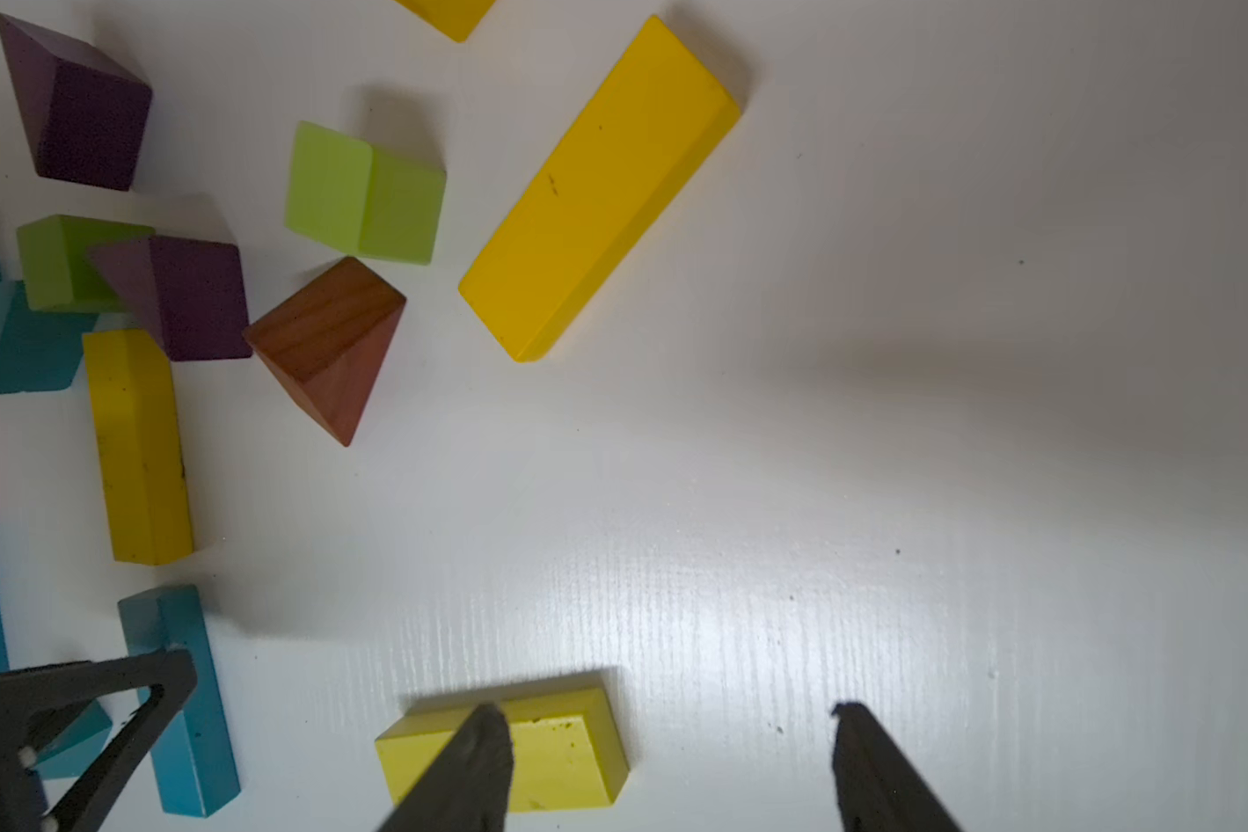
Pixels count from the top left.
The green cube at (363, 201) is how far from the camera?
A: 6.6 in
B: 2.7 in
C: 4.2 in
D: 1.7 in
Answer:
A
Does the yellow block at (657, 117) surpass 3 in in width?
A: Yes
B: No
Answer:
B
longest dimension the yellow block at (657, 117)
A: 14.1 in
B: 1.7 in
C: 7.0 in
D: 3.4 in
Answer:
D
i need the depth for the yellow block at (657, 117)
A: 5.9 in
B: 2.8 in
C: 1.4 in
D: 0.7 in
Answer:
A
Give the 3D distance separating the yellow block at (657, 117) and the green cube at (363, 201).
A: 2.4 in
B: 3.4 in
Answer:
B
